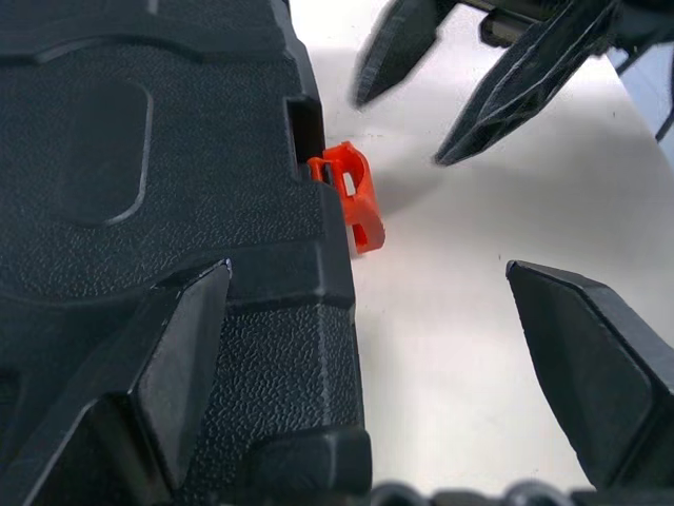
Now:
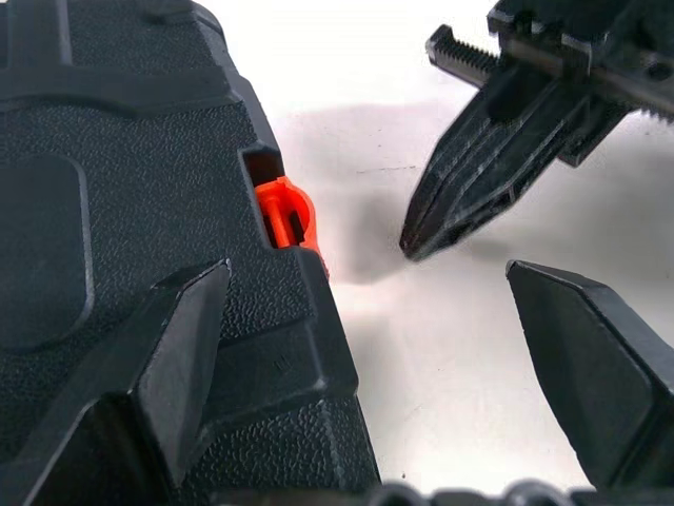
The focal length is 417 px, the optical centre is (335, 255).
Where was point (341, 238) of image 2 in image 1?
hidden
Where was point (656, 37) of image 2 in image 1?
out of view
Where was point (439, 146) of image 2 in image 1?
moved
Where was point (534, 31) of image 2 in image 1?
out of view
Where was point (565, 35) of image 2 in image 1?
out of view
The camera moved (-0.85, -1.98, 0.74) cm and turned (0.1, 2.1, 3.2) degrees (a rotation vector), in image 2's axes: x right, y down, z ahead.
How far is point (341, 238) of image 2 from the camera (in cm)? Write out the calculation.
In image 1: hidden, so can't triangulate
Depth ≈ 17.6 cm
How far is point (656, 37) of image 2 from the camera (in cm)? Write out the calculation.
In image 1: out of view, so can't triangulate
Depth ≈ 10.6 cm
